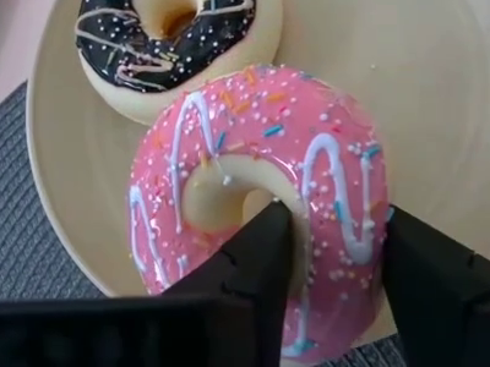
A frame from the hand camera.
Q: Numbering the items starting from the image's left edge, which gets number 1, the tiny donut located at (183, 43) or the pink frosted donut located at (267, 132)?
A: the tiny donut
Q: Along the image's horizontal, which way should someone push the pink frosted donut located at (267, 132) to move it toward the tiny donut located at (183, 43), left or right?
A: left
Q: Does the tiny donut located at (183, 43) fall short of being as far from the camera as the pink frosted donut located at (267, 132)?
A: no
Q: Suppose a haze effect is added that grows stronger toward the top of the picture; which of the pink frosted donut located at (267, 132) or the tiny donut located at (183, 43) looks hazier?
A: the tiny donut
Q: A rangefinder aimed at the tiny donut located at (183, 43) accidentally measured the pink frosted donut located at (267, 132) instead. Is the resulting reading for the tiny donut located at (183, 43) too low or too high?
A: too low
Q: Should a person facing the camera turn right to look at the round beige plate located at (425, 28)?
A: no
